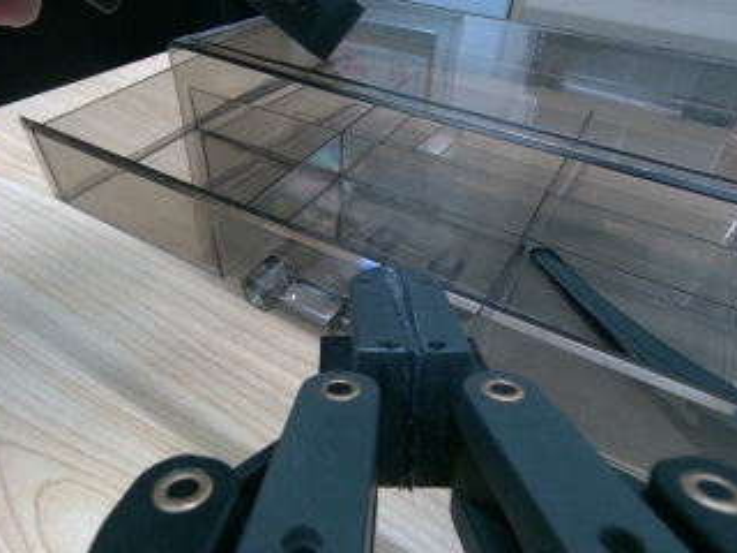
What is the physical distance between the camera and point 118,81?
43.3 cm

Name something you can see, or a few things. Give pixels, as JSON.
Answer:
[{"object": "clear knob", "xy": [291, 296]}]

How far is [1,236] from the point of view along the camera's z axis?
260 mm

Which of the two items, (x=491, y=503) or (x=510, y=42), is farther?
(x=510, y=42)

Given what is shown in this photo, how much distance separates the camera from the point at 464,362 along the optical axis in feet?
0.26

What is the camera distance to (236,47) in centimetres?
19.4

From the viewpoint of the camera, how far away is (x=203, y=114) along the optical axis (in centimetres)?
20.7

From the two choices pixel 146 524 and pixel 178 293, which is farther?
pixel 178 293

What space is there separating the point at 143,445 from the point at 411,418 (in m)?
0.14

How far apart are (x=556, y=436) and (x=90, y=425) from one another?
17.7cm

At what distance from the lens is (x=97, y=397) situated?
190mm

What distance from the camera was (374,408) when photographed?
0.07 metres

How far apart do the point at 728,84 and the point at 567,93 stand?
0.06 metres

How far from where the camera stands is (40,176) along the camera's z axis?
0.31 m

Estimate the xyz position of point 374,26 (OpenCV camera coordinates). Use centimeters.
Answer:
(0.3, -13.5, 26.9)

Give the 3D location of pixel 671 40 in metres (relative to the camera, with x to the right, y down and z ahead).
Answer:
(0.706, -0.552, 1.191)

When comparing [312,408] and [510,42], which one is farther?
[510,42]
